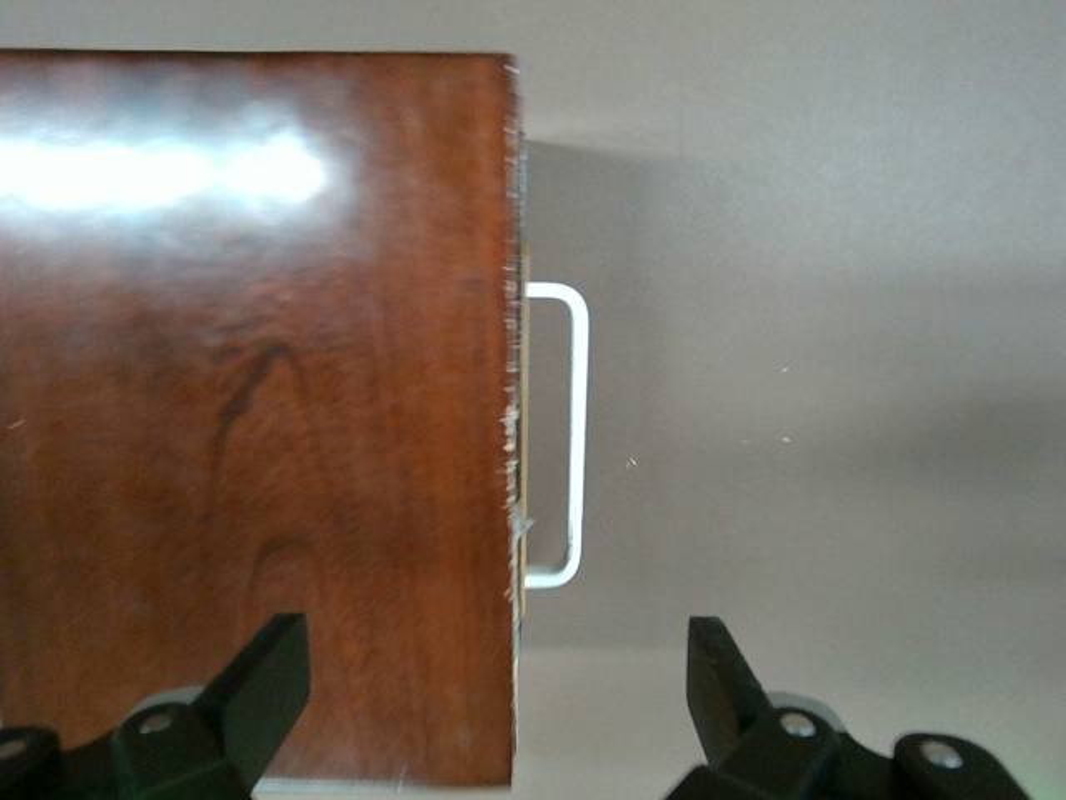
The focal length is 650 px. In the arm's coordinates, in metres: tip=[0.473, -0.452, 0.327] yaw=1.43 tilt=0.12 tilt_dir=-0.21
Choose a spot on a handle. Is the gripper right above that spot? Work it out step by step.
Handle: pixel (538, 579)
Going straight down, the gripper lands at: (517, 488)
Error right in the picture ≈ 0.006 m
Error up in the picture ≈ -0.154 m
Picture right, in the arm's axes = (cos(yaw), sin(yaw)) = (cos(1.43), sin(1.43)) = (0.140, 0.990)
Picture up, in the arm's axes = (-sin(yaw), cos(yaw)) = (-0.990, 0.140)
Move = error right * picture right + error up * picture up = 0.006 * (0.140, 0.990) + (-0.154) * (-0.990, 0.140) = (0.153, -0.016) m
New position = tip + move = (0.473, -0.452) + (0.153, -0.016) = (0.626, -0.468) m
Length of the move = sqrt(0.153^2 + (-0.016)^2) = 0.154 m
Lined up (within 0.02 m)? 0.154 >= 0.02, so no
